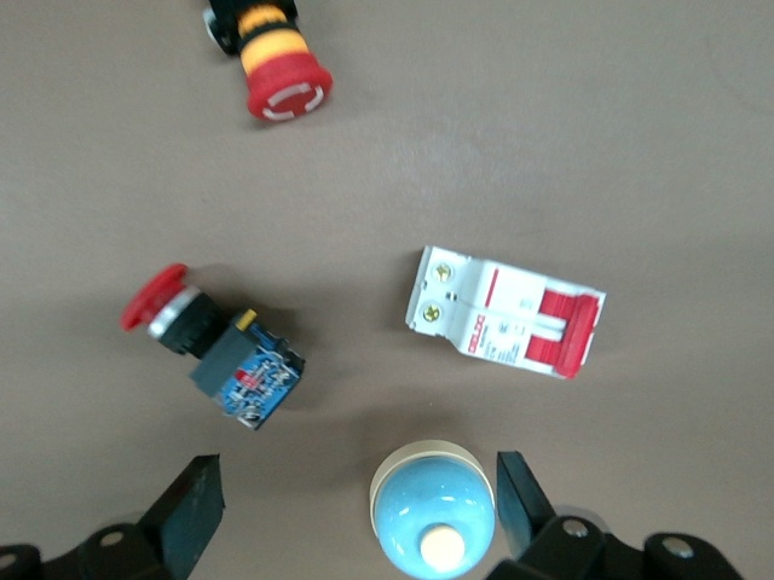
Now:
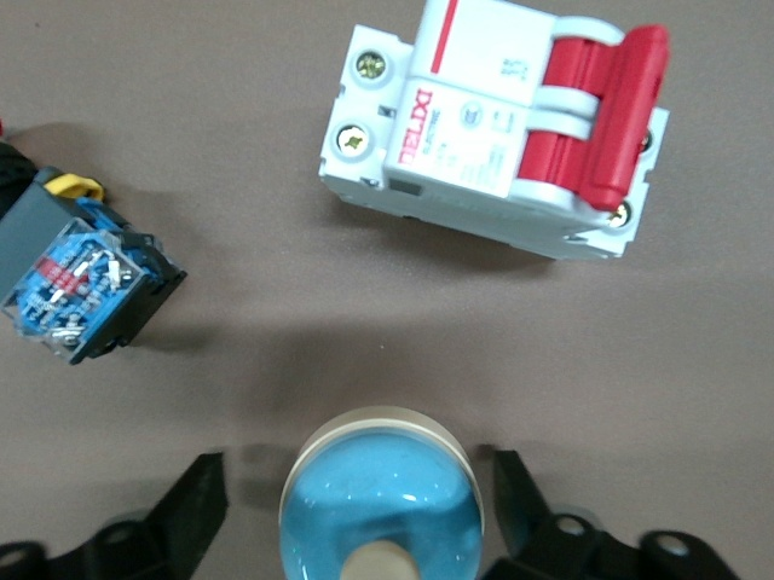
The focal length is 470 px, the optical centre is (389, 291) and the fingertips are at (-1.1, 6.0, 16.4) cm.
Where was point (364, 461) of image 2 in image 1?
[424, 477]
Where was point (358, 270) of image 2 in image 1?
[414, 358]
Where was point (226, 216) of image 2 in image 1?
[330, 325]
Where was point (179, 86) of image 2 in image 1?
[297, 241]
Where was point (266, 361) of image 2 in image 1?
[357, 413]
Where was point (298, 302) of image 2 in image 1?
[377, 377]
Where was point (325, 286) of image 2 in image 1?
[394, 368]
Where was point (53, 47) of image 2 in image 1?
[213, 215]
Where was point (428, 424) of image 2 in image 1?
[460, 452]
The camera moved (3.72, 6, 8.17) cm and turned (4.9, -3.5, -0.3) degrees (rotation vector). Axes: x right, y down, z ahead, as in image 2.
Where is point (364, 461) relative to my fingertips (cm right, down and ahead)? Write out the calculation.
In image 1: (424, 477)
Lens distortion: small
With the camera's turn undone = (424, 477) rotated by (-4.9, 3.5, 0.3) degrees = (454, 527)
Disparity in x = 454 - 364 = 90 px
Pixels from centre = 454 - 389 = 65 px
Depth = (focal length · move right - pixels from centre · move ahead) / disparity = (470 · 3.72 - 65 · 8.17) / 90 = (1748.4 - 531.05) / 90 = 1217.35 / 90 = 13.5 cm
Right of the camera = (x - centre x) · depth / focal length = (364 - 389) · 13.5 / 470 = -0.7 cm
Down from the camera = (y - centre y) · depth / focal length = (461 - 291) · 13.5 / 470 = 4.9 cm
Offset = (right, down, depth) - fingertips = (-0.7, 4.9, 13.5) - (-1.1, 6.0, 16.4) = (0.4, -1.1, -2.9) cm
Would the fingertips close on that exact spot? maybe
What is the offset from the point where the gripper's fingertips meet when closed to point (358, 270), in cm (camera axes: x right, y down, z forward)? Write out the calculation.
In image 1: (414, 358)
Lens distortion: small
With the camera's turn undone = (414, 358) rotated by (-4.9, 3.5, 0.3) degrees = (443, 400)
Disparity in y = 400 - 270 = 130 px
Pixels from centre = 400 - 291 = 109 px
Depth = (focal length · move down - pixels from centre · move ahead) / disparity = (470 · 6 - 109 · 8.17) / 130 = (2820 - 890.53) / 130 = 1929.47 / 130 = 14.8 cm
Right of the camera = (x - centre x) · depth / focal length = (358 - 389) · 14.8 / 470 = -1.0 cm
Down from the camera = (y - centre y) · depth / focal length = (270 - 291) · 14.8 / 470 = -0.7 cm
Offset = (right, down, depth) - fingertips = (-1.0, -0.7, 14.8) - (-1.1, 6.0, 16.4) = (0.1, -6.7, -1.6) cm
Would the fingertips close on that exact spot? no
